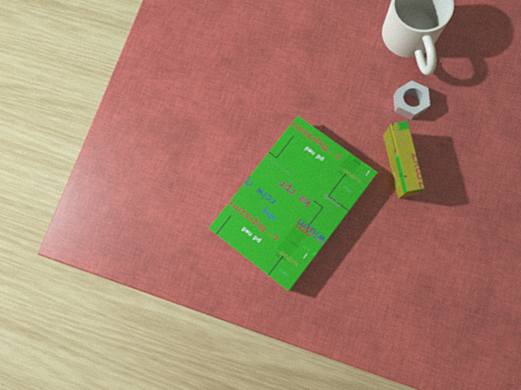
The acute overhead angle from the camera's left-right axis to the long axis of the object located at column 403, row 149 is 80°.
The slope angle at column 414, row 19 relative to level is 0°.
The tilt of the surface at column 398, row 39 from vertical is 0°.
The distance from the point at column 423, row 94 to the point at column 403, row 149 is 88 millimetres.
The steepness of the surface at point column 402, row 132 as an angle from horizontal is 0°.
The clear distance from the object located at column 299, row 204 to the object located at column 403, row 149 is 22 millimetres.
